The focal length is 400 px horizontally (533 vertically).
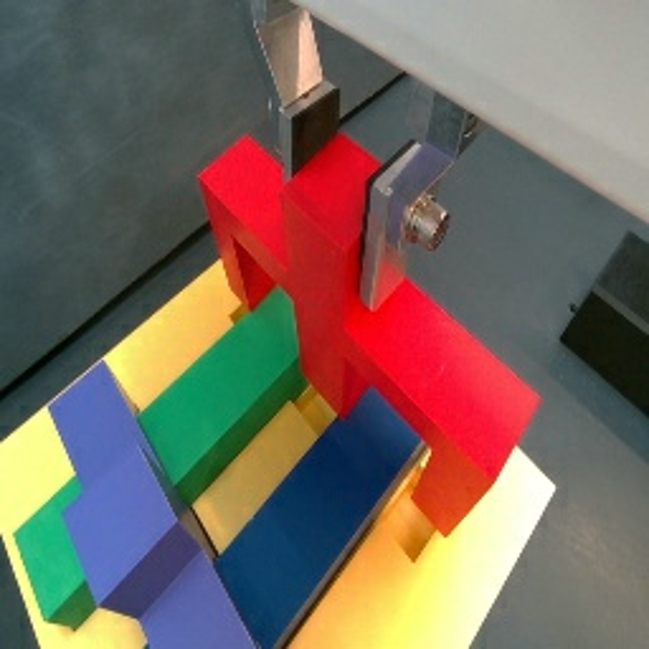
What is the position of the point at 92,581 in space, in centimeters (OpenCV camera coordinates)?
(-7.3, 6.2, 12.7)

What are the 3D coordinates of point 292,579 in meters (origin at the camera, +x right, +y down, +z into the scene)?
(-0.010, 0.081, 0.170)

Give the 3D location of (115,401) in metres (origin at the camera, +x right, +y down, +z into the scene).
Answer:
(-0.098, 0.027, 0.191)

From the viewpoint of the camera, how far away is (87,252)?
0.32 m

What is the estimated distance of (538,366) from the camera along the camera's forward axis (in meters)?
0.31

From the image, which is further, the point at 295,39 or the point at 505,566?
the point at 505,566

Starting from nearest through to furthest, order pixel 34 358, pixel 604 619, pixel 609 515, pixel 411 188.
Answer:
1. pixel 411 188
2. pixel 604 619
3. pixel 609 515
4. pixel 34 358

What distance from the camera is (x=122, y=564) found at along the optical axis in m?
0.13

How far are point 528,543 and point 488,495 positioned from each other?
0.228 feet

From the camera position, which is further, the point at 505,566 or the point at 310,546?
the point at 505,566

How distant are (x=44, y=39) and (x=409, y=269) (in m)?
0.32

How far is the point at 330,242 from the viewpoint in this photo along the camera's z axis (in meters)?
0.13

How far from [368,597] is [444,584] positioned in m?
0.04

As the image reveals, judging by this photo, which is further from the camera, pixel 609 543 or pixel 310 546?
pixel 609 543

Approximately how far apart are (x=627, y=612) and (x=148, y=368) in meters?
0.31

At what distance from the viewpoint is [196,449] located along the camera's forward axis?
0.647 feet

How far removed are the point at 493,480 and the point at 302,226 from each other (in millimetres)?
88

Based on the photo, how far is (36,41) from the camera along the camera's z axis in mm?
292

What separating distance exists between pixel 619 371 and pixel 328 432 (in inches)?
9.40

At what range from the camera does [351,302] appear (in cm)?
14.6

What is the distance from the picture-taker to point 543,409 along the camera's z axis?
0.29m

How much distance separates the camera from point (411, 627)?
188mm

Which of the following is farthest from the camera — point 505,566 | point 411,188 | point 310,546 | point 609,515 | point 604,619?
point 609,515
